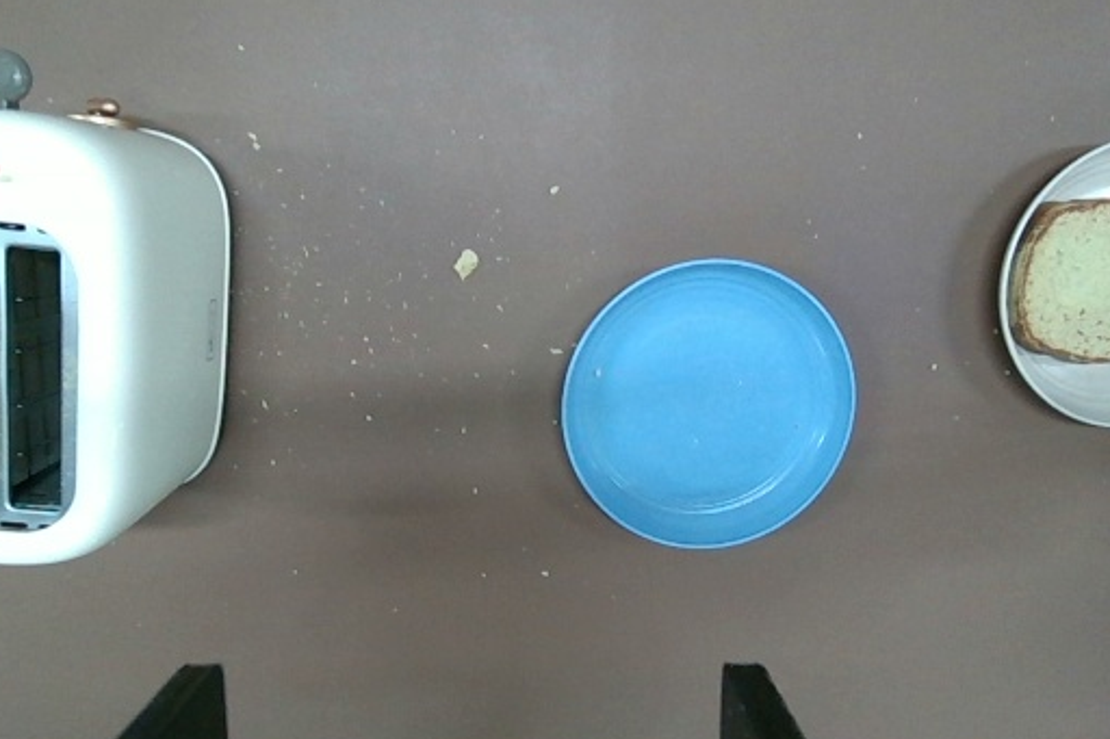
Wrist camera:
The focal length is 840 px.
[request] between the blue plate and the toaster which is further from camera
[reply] The blue plate, I'd say.
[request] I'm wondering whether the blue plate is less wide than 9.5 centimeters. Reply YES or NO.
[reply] NO
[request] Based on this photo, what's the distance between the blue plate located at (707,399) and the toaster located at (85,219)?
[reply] About 39.1 centimeters apart.
